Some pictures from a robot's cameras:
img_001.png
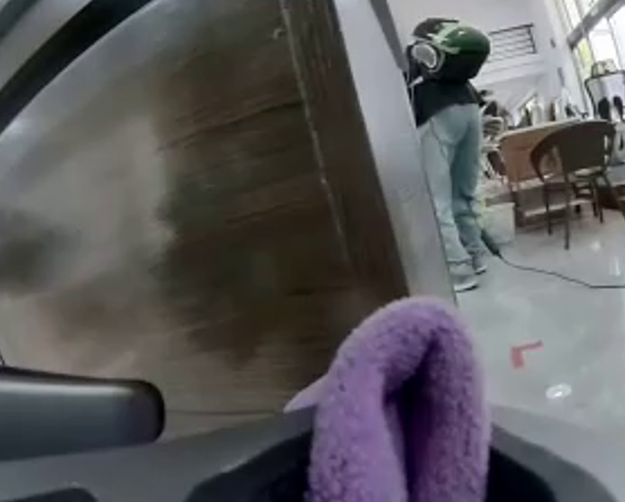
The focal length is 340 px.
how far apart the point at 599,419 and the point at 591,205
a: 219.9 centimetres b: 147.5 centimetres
a: 219.9 centimetres
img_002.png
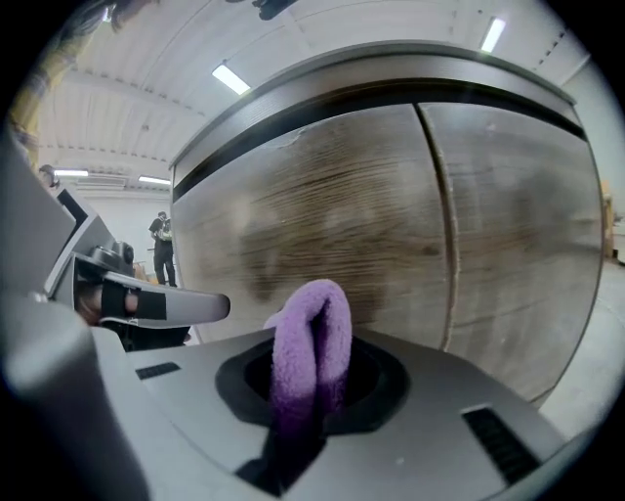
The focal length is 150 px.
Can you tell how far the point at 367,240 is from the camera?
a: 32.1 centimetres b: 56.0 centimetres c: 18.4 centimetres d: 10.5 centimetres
d: 10.5 centimetres
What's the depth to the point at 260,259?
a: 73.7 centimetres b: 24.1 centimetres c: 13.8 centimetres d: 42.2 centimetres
c: 13.8 centimetres
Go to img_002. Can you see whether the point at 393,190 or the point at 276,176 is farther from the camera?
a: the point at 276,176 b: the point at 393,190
a: the point at 276,176
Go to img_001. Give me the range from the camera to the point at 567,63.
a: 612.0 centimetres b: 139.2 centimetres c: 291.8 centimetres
c: 291.8 centimetres
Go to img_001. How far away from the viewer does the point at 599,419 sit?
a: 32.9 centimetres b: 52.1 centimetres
b: 52.1 centimetres
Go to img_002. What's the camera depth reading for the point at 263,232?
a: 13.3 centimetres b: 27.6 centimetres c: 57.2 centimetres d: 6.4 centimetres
a: 13.3 centimetres
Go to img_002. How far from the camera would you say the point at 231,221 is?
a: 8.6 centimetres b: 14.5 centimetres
b: 14.5 centimetres
